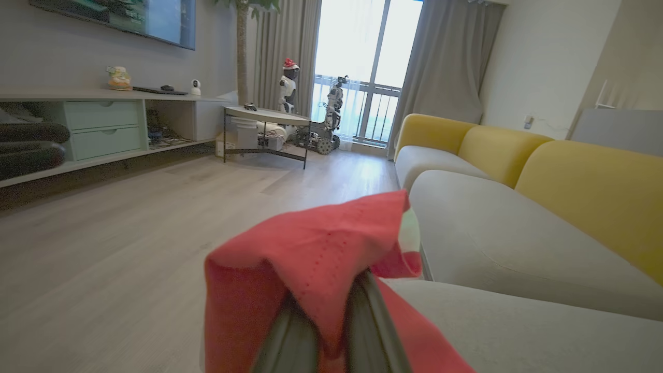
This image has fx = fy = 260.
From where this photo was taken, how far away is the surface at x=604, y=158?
103.0 centimeters
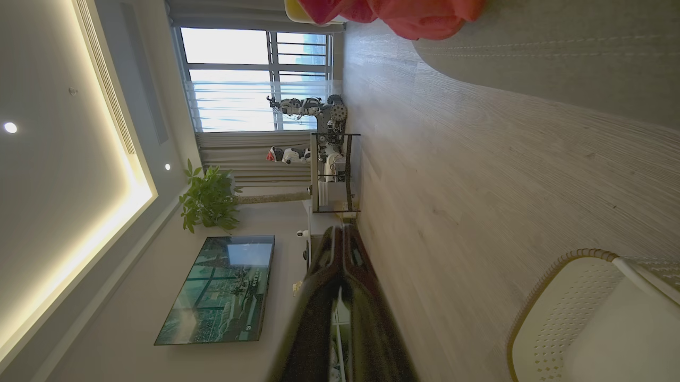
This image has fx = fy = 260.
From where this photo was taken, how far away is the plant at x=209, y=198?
353.2 centimeters
